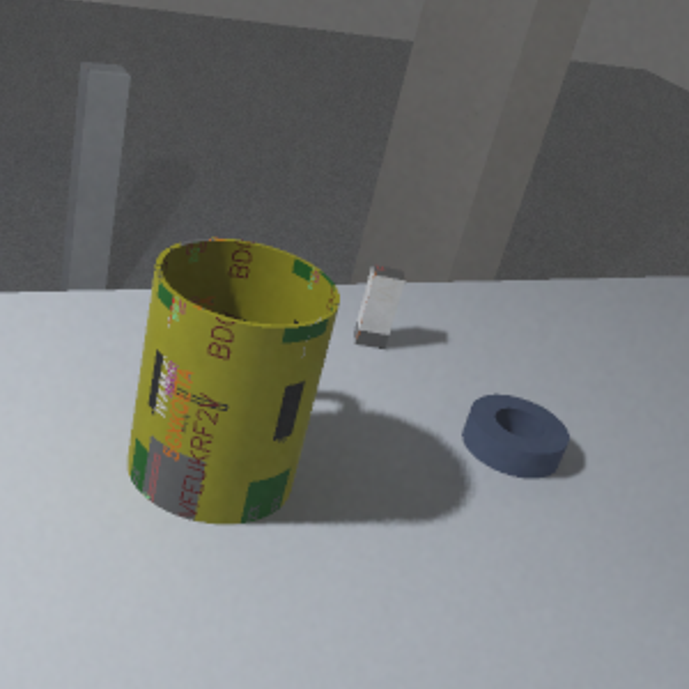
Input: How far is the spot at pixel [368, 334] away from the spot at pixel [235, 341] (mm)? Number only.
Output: 254
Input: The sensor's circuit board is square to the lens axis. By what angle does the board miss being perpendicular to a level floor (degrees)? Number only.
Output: 28
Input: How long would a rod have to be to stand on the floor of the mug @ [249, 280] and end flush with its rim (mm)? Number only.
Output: 113
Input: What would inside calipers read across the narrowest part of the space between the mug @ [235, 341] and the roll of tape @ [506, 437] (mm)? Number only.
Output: 122
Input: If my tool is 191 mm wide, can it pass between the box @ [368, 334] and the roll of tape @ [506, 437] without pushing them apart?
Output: no
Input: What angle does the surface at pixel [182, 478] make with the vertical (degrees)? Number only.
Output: 0
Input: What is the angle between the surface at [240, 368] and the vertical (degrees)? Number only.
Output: 0
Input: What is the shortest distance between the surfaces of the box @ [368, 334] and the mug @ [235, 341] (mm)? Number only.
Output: 127
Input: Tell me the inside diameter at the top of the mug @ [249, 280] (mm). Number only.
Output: 84
